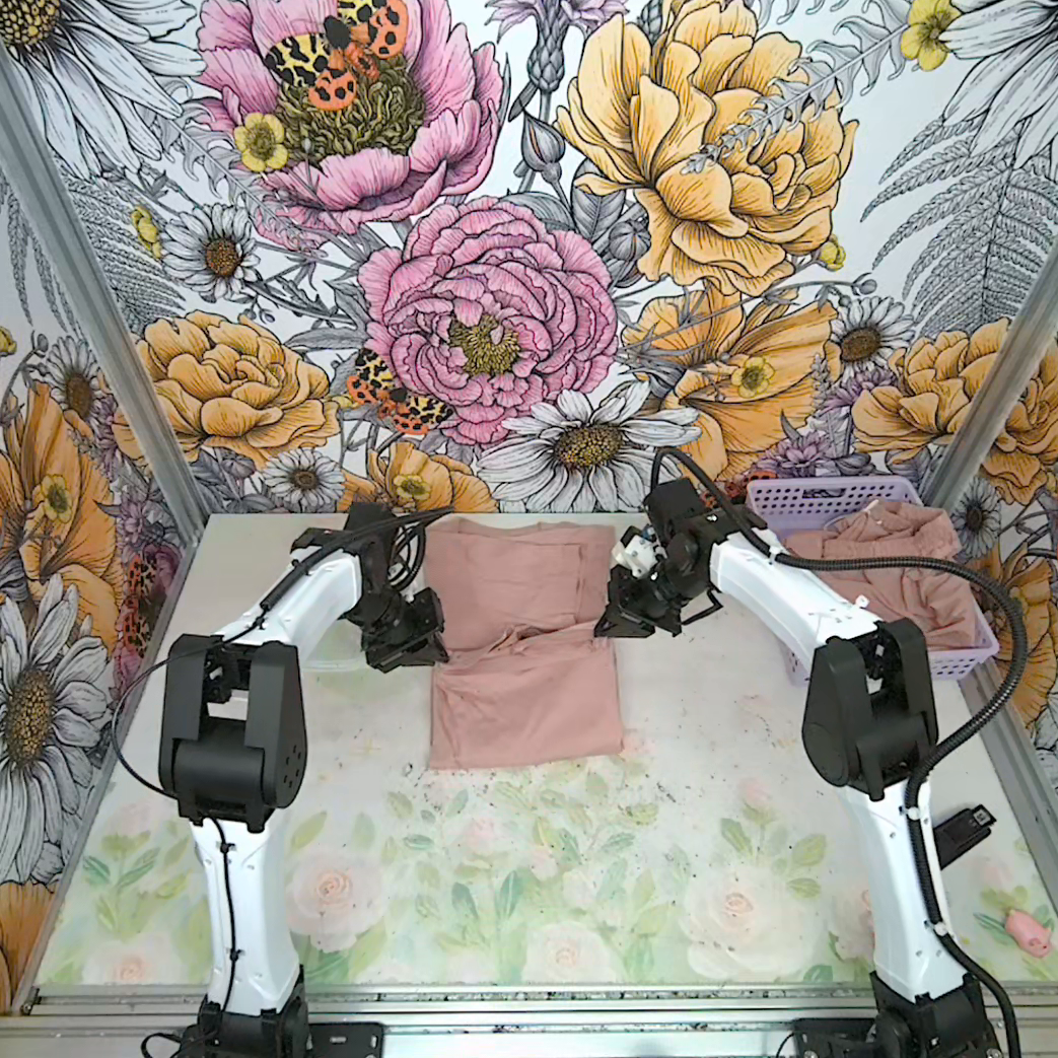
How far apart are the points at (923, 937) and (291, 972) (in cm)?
54.1
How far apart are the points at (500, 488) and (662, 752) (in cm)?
49.9
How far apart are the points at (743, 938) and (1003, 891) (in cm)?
30.6
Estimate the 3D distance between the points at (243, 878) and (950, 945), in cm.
58.3
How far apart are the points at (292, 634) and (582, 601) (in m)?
0.569
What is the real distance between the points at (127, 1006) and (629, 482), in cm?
94.1
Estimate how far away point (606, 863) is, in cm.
88.9
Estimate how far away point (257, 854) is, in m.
0.590
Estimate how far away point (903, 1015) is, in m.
0.666
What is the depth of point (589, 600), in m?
1.121
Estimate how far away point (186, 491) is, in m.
1.197
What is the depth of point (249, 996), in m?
0.636
